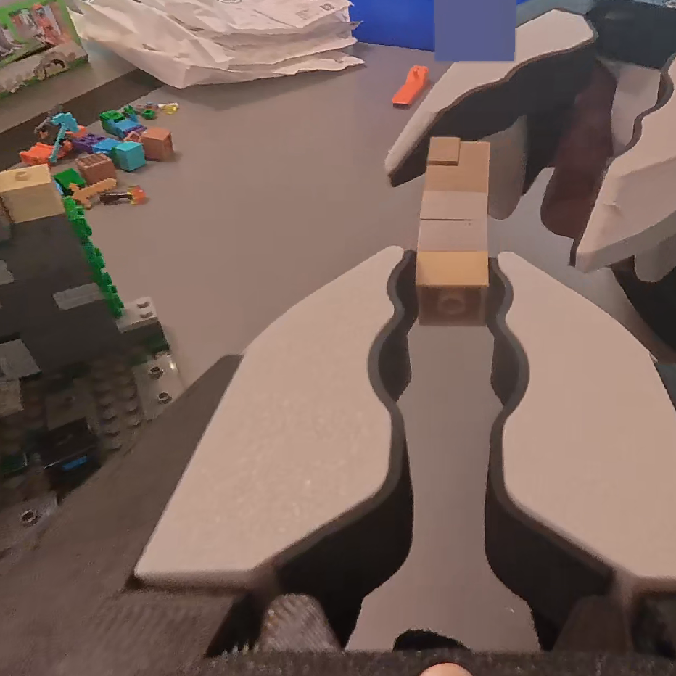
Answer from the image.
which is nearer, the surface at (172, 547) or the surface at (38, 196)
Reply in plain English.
Pretty sure it's the surface at (172, 547).
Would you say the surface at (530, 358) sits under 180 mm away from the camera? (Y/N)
Y
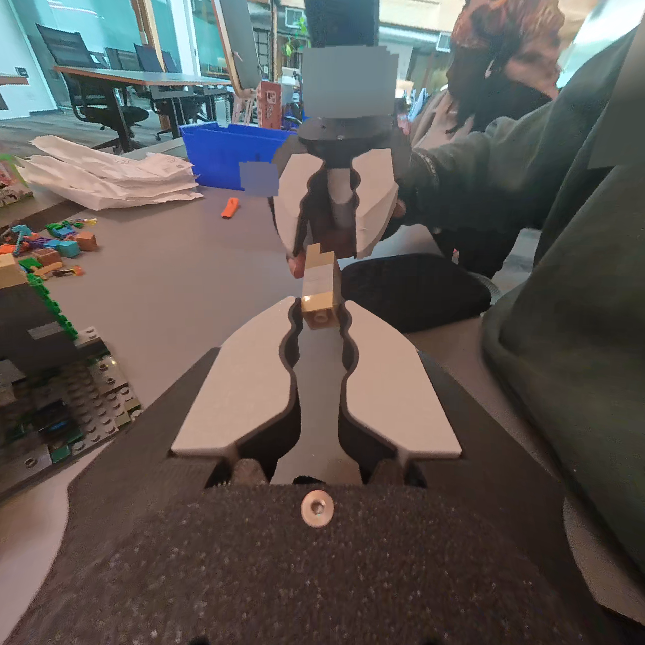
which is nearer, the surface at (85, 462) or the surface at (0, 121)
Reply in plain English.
Pretty sure it's the surface at (85, 462).
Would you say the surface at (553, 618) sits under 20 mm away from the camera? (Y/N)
N
